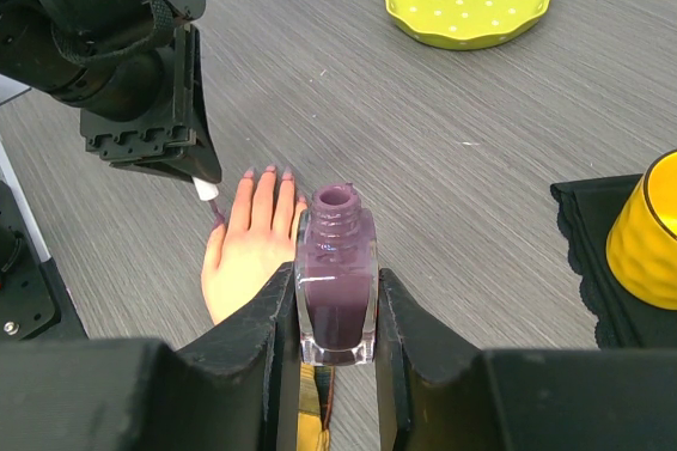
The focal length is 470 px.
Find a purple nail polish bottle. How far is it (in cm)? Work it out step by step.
Pixel: (336, 260)
Opposite edges: (296, 273), (378, 273)
Span in the image = 378 − 296 = 82 px
Actual span ≈ 2.0 cm
Depth = focal length × actual span ÷ span in the image = 470 × 2.0 ÷ 82 = 11.5 cm
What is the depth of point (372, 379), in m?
0.341
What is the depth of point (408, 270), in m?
0.384
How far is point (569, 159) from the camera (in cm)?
42.3
